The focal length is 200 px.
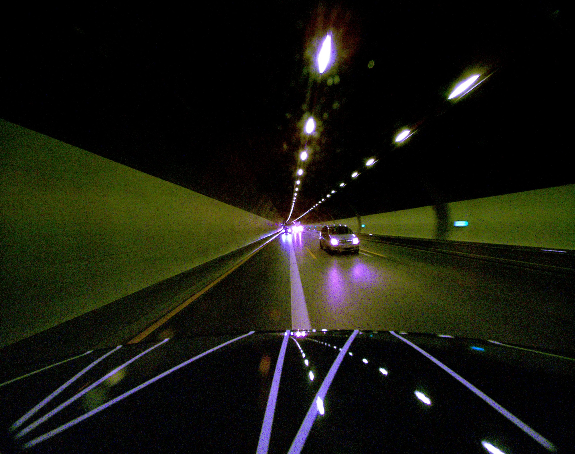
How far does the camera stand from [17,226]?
2.95m

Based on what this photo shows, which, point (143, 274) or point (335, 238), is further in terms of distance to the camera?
point (335, 238)

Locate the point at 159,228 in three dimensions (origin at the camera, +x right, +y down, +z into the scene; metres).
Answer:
(-3.95, -0.01, 6.16)

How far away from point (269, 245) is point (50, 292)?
1575cm

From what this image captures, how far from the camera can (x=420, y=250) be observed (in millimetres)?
11498

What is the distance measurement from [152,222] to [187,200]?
2011 mm

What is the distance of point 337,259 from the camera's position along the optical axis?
9826 millimetres

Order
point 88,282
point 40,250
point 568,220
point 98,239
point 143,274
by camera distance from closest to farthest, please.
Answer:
point 40,250 < point 88,282 < point 98,239 < point 143,274 < point 568,220

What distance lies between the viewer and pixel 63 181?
353 cm

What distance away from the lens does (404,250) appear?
12.1 metres

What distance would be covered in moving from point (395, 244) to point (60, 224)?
51.3ft

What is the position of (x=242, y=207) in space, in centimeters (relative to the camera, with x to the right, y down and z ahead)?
(-365, -175, 1603)

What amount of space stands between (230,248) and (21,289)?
386 inches

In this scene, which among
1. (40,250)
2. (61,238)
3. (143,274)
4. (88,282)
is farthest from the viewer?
(143,274)

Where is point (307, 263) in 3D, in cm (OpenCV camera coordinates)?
(85, 152, 909)

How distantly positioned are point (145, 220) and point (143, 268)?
131 centimetres

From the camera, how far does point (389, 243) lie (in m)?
14.8

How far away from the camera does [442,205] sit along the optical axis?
657 inches

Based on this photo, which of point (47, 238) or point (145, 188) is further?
point (145, 188)

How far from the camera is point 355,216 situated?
126 feet

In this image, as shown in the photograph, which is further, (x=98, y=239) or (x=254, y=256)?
(x=254, y=256)

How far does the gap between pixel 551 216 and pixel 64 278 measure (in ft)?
59.0

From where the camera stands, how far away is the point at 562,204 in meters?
9.48
